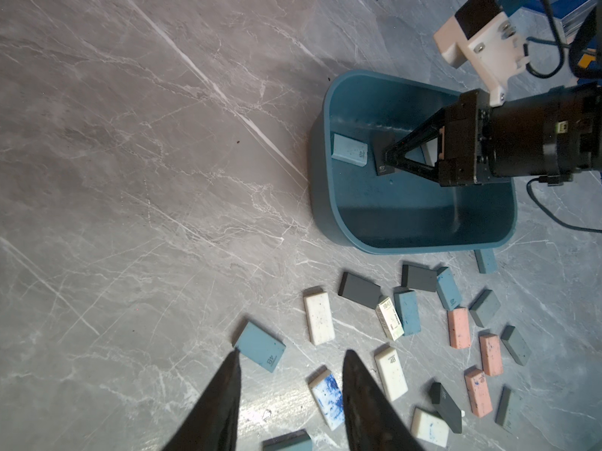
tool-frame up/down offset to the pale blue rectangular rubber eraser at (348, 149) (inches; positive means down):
-1.1
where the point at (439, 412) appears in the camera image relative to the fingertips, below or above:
below
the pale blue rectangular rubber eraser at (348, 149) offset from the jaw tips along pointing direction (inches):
9.0
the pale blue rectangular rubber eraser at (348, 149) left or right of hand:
right
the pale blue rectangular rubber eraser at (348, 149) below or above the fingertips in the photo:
above
